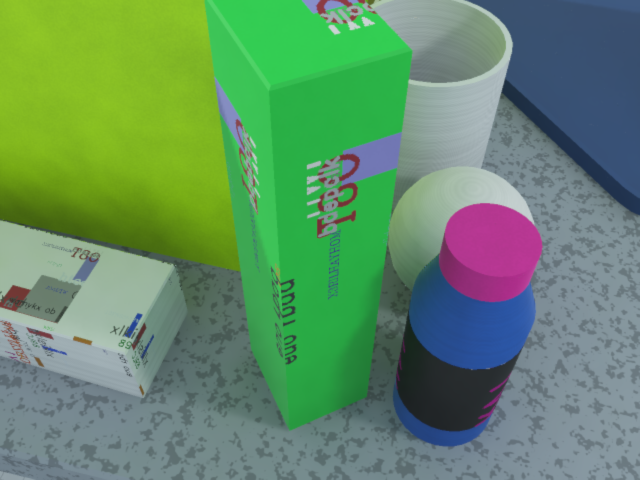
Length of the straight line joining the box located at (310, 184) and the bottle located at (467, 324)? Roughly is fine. 8 cm
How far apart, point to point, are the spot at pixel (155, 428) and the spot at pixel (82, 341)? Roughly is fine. 5 cm
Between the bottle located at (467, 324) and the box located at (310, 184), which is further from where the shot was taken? The bottle
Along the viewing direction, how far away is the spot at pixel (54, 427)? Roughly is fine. 28 cm
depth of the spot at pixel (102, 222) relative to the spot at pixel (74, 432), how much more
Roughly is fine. 5 cm
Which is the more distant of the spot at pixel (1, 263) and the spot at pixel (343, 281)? The spot at pixel (1, 263)
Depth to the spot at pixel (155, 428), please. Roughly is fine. 28 cm
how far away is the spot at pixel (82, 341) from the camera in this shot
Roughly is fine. 27 cm
